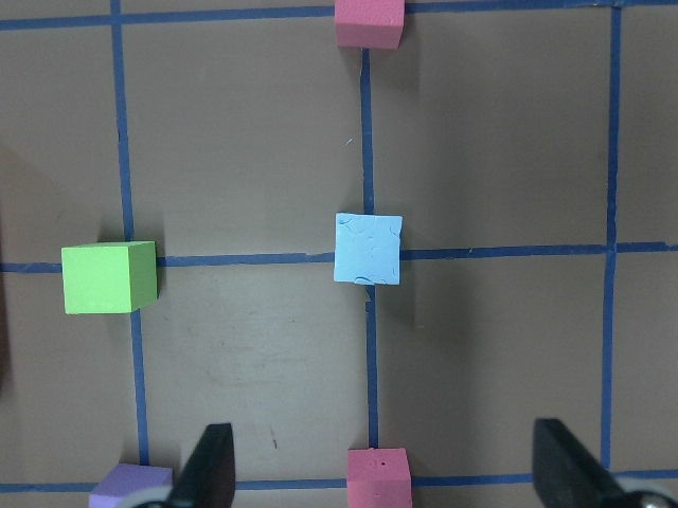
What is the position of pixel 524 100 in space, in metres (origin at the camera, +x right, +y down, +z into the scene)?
(0.176, -0.151, 0.474)

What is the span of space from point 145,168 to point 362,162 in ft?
0.70

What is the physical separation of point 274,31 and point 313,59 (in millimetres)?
45

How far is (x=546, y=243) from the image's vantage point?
1.592 ft

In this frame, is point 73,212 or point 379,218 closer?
point 379,218

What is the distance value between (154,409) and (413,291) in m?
0.29

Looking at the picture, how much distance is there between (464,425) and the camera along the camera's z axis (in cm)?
50.3

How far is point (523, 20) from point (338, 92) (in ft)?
0.62

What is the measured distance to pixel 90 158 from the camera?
48.2 cm

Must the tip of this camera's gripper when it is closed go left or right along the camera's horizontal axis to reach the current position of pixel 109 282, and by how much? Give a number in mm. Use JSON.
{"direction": "left", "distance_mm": 216}

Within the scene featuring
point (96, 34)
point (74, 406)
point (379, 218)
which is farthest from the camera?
point (74, 406)

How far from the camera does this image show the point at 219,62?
0.47m

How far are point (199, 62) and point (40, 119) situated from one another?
16.6cm

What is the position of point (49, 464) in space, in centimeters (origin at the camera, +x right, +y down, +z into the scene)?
(-30.5, 21.8, 51.0)

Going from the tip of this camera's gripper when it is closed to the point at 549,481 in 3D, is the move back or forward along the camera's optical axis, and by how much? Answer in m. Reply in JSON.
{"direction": "back", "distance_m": 0.026}

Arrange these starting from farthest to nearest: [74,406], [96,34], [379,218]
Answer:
[74,406] > [96,34] > [379,218]

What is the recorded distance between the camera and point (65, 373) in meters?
0.50

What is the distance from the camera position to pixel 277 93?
0.48m

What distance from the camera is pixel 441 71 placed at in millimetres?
472

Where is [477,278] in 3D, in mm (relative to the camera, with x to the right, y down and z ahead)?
(135, 23, 489)

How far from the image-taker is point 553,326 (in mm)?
492

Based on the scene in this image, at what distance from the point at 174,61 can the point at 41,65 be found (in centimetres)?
13.0

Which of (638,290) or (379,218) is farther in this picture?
(638,290)

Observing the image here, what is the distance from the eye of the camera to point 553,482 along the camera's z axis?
0.430ft

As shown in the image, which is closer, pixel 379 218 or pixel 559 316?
pixel 379 218

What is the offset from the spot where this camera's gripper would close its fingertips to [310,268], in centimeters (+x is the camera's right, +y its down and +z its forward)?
(-4.3, -4.5, 33.0)

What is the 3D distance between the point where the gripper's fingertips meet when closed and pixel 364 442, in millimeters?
371
